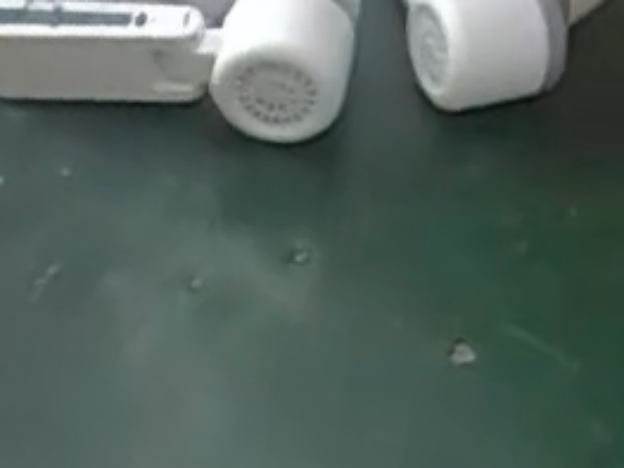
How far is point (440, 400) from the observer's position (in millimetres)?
534

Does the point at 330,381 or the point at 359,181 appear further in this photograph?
the point at 359,181

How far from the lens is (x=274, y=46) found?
593 mm

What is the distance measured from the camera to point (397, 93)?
63.7 cm

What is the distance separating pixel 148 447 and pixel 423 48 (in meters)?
0.231

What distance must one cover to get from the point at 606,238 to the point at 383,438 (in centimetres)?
14.1

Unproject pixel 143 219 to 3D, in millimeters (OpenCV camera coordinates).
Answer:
(-72, -6, 592)

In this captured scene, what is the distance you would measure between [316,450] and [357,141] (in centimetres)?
16.3

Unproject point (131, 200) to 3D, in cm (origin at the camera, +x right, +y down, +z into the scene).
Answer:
(-7.8, -1.4, 59.8)

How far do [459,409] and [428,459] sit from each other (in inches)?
1.08

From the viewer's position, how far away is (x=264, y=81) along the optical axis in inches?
23.51

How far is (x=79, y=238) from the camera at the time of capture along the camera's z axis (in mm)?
580

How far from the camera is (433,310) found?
1.837ft

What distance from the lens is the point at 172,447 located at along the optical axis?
507 mm

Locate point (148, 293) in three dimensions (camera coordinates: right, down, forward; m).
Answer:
(-0.067, 0.024, 0.561)

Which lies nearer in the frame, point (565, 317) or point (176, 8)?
point (565, 317)

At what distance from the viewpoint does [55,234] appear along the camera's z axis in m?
0.579

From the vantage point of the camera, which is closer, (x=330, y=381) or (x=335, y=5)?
(x=330, y=381)

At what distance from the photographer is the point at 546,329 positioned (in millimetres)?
558

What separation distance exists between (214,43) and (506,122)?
13.5 centimetres

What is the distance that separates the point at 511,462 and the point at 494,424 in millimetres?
17
